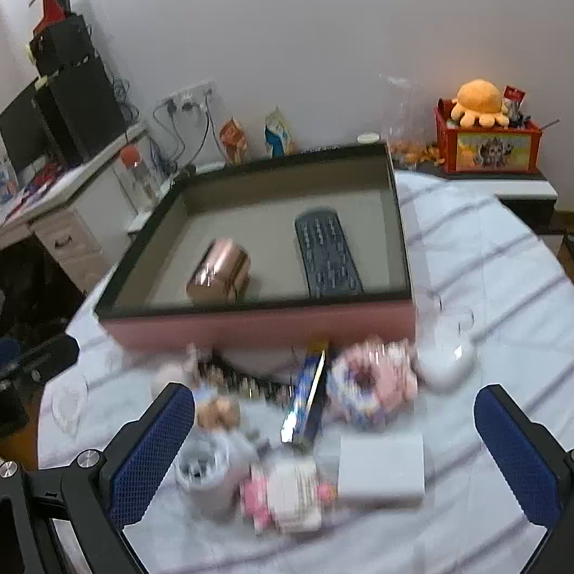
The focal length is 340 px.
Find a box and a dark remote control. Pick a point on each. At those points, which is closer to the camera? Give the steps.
Box: at (252, 203), depth ~ 41.4 cm
Dark remote control: at (331, 271), depth ~ 28.5 cm
Compare the depths: 28.5 < 41.4
Closer: dark remote control
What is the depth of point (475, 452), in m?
0.180
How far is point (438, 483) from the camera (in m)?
0.172
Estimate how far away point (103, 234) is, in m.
0.945
